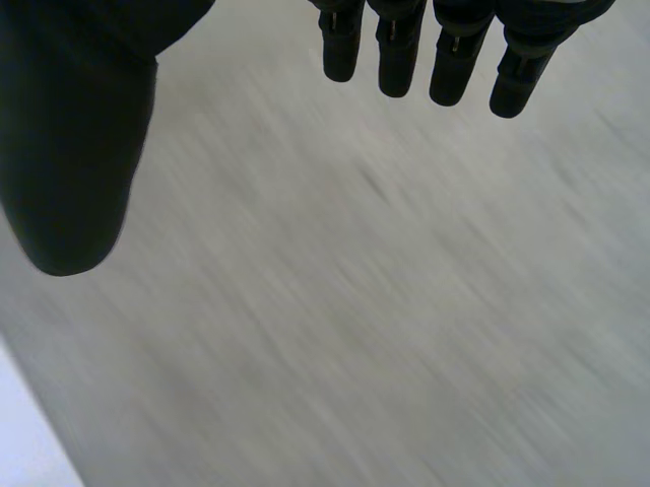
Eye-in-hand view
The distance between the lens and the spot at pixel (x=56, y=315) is 556 mm.
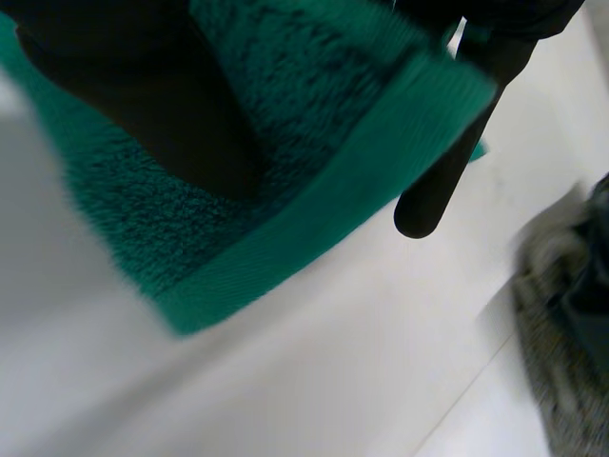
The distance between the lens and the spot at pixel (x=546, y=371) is 280 mm.
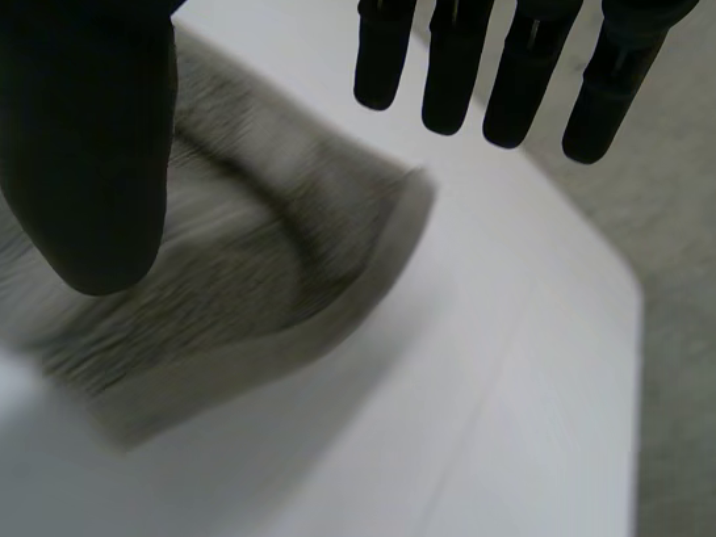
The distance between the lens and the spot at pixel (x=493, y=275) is 386 mm.
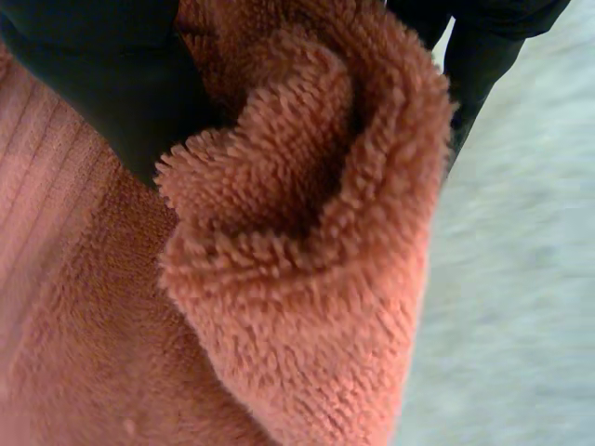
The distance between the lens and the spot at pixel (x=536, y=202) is 514 mm.
